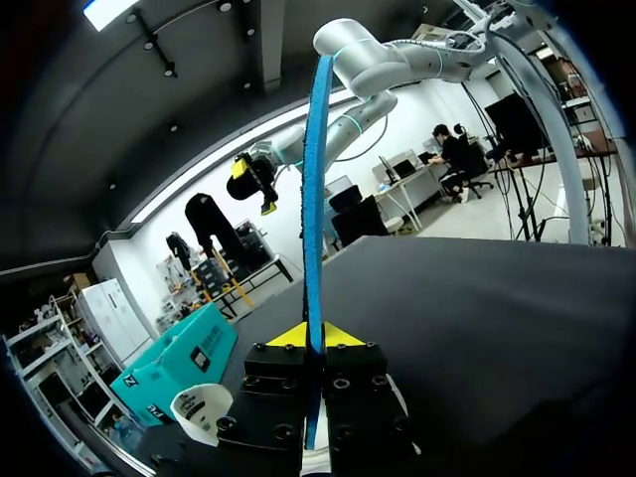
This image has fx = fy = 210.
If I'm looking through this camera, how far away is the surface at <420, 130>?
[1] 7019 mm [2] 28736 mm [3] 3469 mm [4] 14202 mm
3

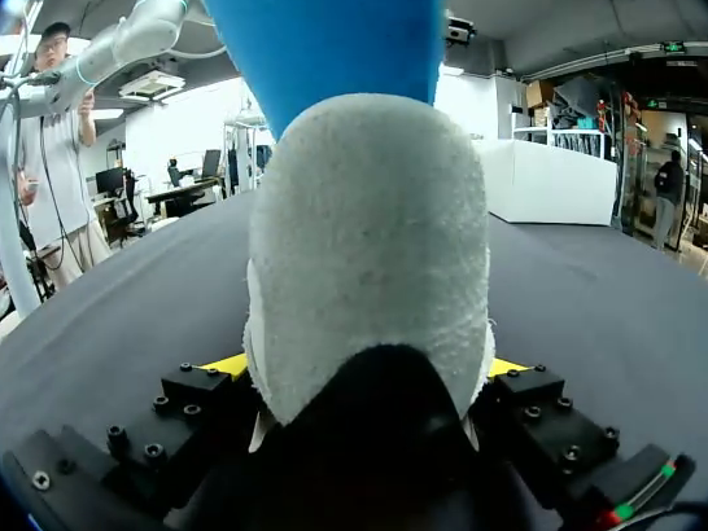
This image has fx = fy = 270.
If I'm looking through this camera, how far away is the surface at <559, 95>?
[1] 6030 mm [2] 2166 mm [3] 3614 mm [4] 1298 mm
2

